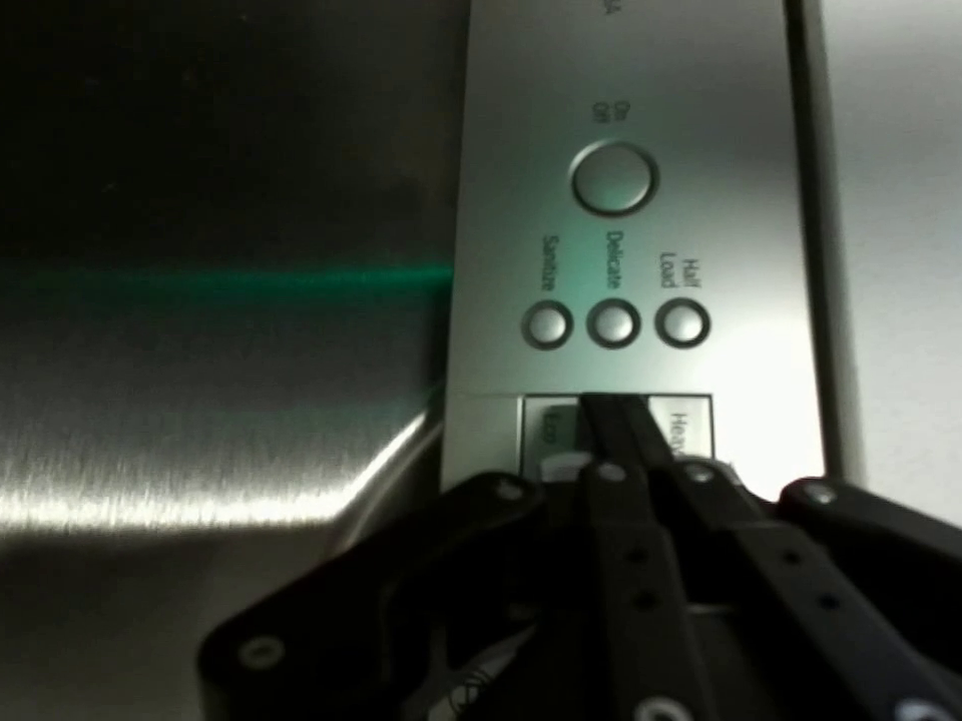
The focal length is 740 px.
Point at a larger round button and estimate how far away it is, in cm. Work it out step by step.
Location: (614, 173)
Opposite edges: (573, 179), (654, 179)
Span in the image = 654 - 573 = 81 px
Actual span ~ 2.1 cm
Distance from the camera = focal length * actual span / span in the image = 740 * 2.1 / 81 = 19.2 cm
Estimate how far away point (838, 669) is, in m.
0.074
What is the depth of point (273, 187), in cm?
22.8
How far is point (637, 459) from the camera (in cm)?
13.6
